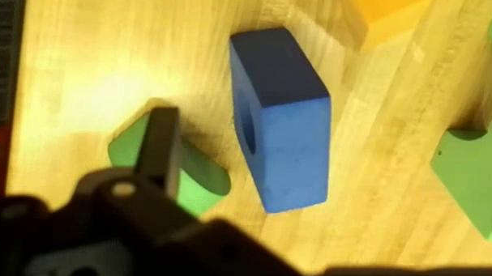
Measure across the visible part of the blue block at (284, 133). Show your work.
Real size ≈ 10.5 cm
Opposite edges: (271, 28), (294, 209)
Apparent size = √((294 - 271)² + (209 - 28)²) = 182 px
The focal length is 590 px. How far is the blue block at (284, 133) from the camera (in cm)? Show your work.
Depth = focal length × real size / apparent size = 590 × 10.5 / 182 = 34.0 cm
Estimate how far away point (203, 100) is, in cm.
37.8
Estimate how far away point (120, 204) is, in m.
0.109
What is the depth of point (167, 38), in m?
0.350
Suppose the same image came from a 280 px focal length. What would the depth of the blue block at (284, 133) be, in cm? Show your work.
Depth = focal length × real size / apparent size = 280 × 10.5 / 182 = 16.2 cm
